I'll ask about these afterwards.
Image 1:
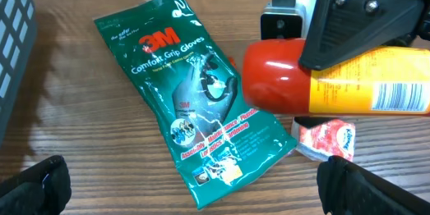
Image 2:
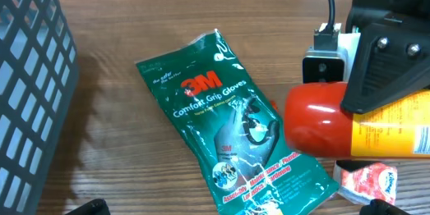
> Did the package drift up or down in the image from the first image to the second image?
Down.
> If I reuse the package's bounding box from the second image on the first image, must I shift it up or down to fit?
Up.
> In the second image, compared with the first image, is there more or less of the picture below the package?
Less.
